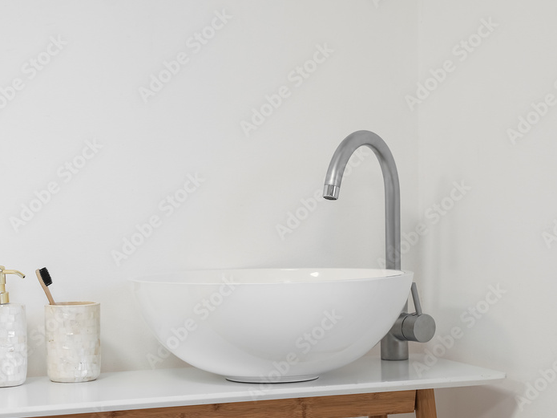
Question: Depth reading at the faucet handle, in feet? Answer in JSON.
Answer: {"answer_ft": 5.2}

Question: Determine whether the mosaic tile cup at column 73, row 341 is positioned at a distance of less than 10 ft from the camera. Answer in JSON.
Answer: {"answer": true}

Question: What is the depth value of the white vessel sink, in feet? Answer in JSON.
Answer: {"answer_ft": 4.6}

Question: Say the depth of the chrome faucet. I need it in feet. Answer in JSON.
Answer: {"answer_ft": 5.5}

Question: Would you say pixel column 201, row 87 lies more than 10 ft from where the camera is? Answer in JSON.
Answer: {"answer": false}

Question: How much distance separates the camera from pixel column 552, row 124, in feet? Answer in JSON.
Answer: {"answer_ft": 5.0}

Question: What depth does the camera see pixel column 233, row 253 at, in feet? Answer in JSON.
Answer: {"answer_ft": 5.7}

